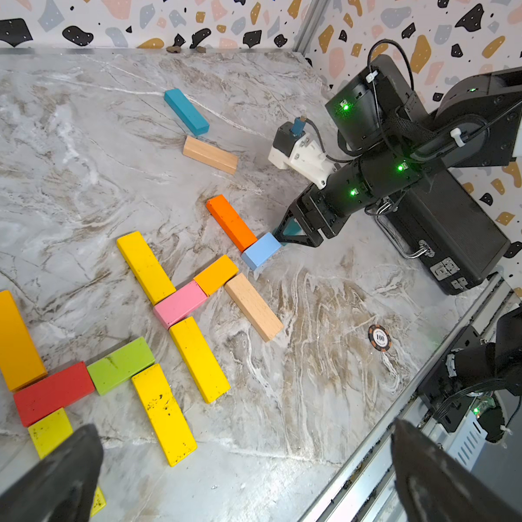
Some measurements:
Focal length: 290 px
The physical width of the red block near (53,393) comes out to 3 cm.
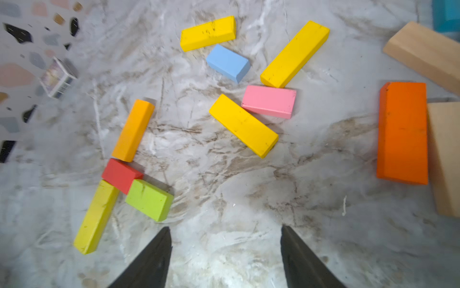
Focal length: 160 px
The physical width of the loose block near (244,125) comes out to 3 cm.
